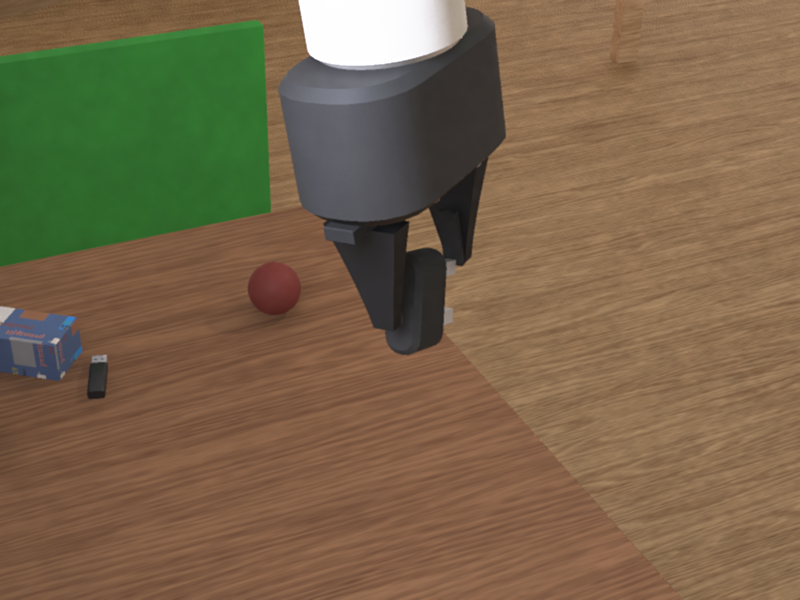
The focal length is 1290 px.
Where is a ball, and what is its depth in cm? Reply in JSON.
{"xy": [274, 288], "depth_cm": 109.8}
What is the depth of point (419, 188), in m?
0.481
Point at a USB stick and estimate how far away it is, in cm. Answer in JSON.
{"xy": [97, 377], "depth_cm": 103.1}
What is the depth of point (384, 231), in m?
0.495
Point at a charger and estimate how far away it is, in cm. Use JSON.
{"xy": [422, 302], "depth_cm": 53.5}
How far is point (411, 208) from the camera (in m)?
0.482
